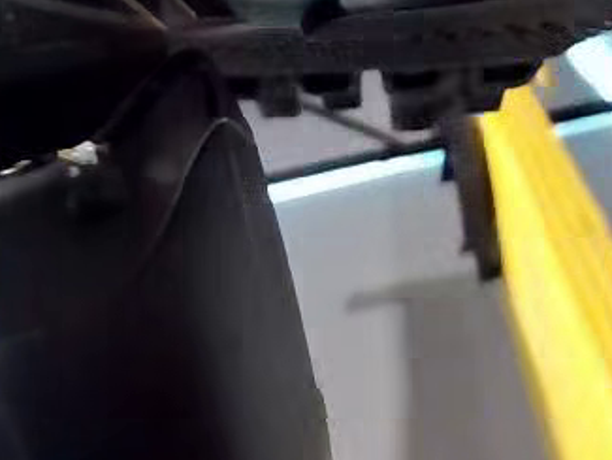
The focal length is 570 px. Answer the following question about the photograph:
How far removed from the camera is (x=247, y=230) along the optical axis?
0.077 meters

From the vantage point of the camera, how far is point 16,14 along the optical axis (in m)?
0.061

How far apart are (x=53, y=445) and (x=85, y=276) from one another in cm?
1.8

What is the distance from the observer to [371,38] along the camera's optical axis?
0.074 metres

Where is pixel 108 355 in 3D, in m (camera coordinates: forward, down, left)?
(0.060, 0.012, 0.020)

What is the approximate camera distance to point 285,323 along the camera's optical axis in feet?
0.287

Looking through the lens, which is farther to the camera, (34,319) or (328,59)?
(328,59)

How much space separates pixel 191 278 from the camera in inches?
2.59

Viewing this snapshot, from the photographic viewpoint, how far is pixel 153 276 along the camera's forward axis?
62mm

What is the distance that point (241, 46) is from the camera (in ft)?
0.242

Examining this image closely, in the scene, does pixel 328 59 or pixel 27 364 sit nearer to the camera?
pixel 27 364

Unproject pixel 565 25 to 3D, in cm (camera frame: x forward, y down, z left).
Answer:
(7.3, -2.7, -3.5)

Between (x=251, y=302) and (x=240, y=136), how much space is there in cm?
2.2

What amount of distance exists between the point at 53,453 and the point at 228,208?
0.103 ft

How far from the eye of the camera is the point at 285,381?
85mm

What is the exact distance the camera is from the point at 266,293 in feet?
0.266

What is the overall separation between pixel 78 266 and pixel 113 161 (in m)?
0.011

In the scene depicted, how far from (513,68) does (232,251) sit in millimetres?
54

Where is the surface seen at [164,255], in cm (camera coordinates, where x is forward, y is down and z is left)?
(6.3, 0.3, 1.5)

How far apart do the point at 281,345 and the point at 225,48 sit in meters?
0.043
